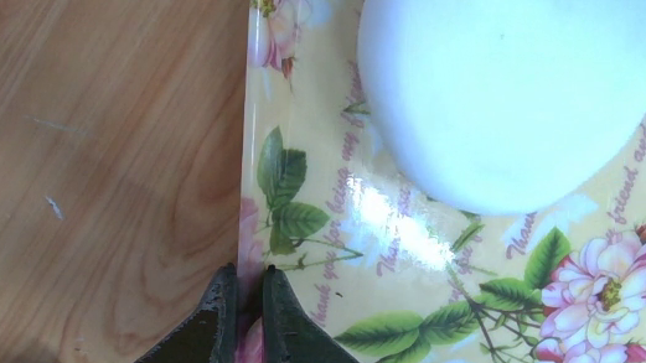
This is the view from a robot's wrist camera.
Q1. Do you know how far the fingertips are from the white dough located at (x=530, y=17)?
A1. 9.1 centimetres

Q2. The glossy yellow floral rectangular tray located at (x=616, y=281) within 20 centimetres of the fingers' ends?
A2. Yes

